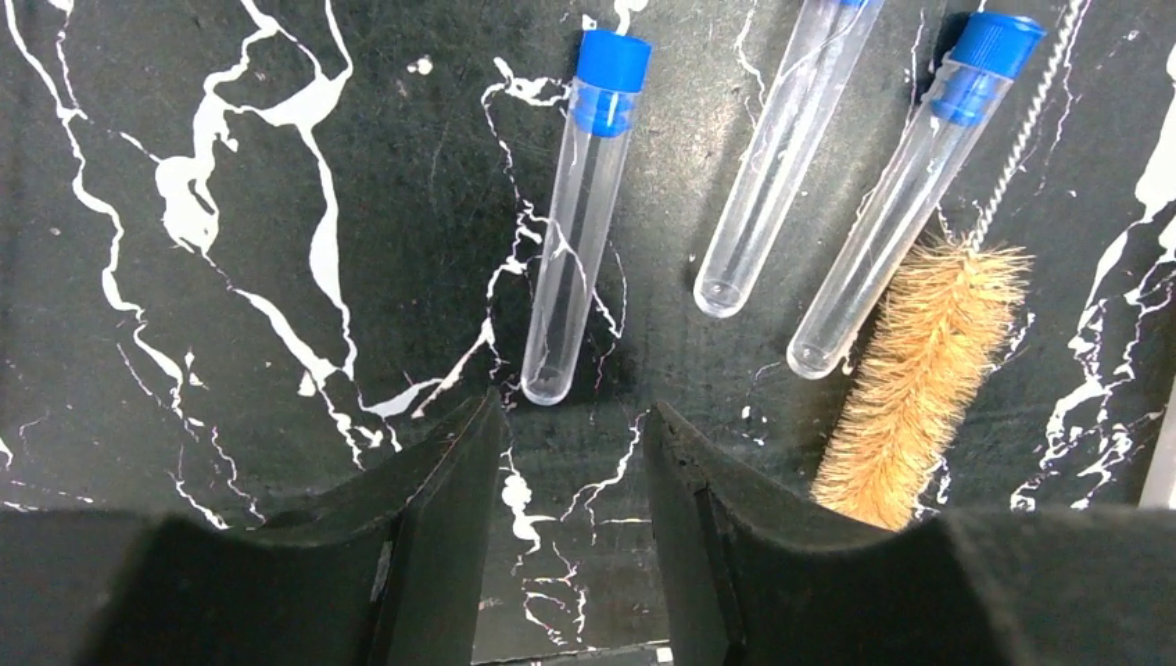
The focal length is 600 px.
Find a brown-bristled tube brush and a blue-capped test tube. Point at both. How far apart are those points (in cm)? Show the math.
Brown-bristled tube brush: pixel (957, 285), depth ~ 13.1 cm
Blue-capped test tube: pixel (615, 54), depth ~ 10.8 cm
Difference across the image ~ 8.7 cm
Depth difference = 13.1 - 10.8 = 2.3 cm
Total distance = sqrt(difference across the image**2 + depth difference**2) = sqrt(8.7**2 + 2.3**2) = 9.0 cm
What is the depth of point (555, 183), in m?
0.13
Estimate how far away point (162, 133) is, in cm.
11.5
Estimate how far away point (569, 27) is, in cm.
11.2
